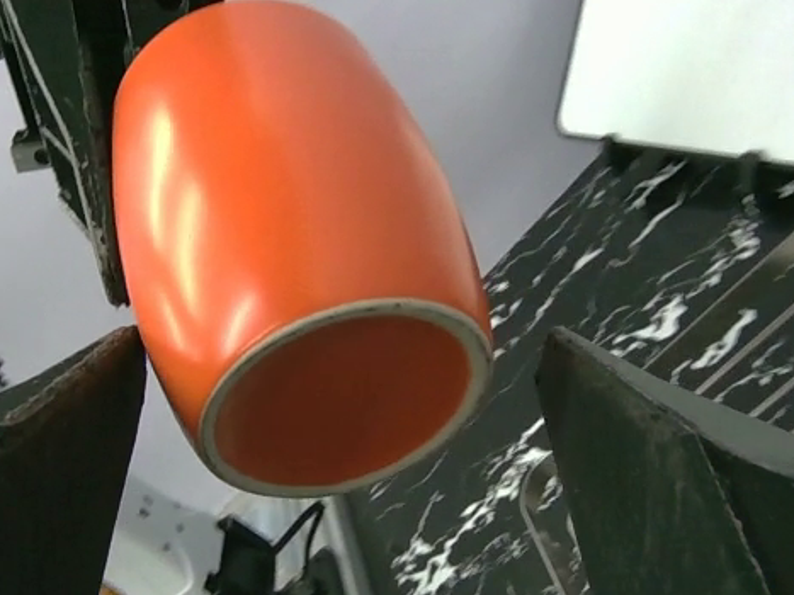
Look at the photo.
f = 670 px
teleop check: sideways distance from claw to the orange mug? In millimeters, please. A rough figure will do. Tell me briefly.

5 mm to the left.

